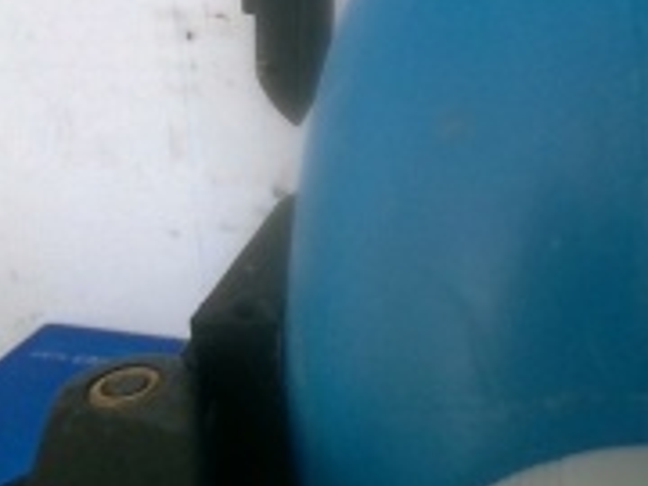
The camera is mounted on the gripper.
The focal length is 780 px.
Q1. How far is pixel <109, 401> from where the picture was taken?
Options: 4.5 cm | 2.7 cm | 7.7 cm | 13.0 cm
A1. 7.7 cm

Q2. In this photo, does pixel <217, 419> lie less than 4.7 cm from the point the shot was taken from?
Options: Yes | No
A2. No

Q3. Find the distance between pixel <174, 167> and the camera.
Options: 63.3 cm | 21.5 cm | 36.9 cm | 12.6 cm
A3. 36.9 cm

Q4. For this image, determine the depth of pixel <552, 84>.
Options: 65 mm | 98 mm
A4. 65 mm

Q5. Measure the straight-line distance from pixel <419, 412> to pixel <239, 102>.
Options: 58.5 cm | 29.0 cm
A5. 29.0 cm

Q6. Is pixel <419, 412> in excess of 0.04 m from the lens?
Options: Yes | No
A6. Yes

